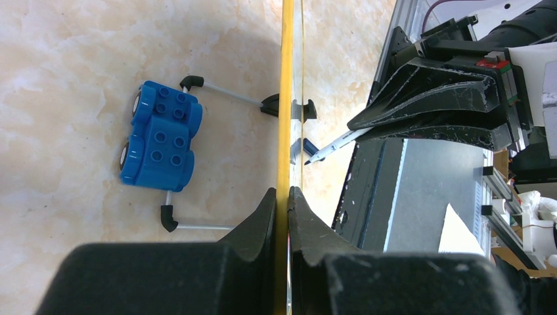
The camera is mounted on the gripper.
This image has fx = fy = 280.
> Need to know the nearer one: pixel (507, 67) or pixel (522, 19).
Pixel (507, 67).
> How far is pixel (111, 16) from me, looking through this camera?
Roughly 0.257 m.
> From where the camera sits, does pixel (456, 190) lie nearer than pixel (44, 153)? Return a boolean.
False
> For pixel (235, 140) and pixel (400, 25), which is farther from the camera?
Pixel (400, 25).
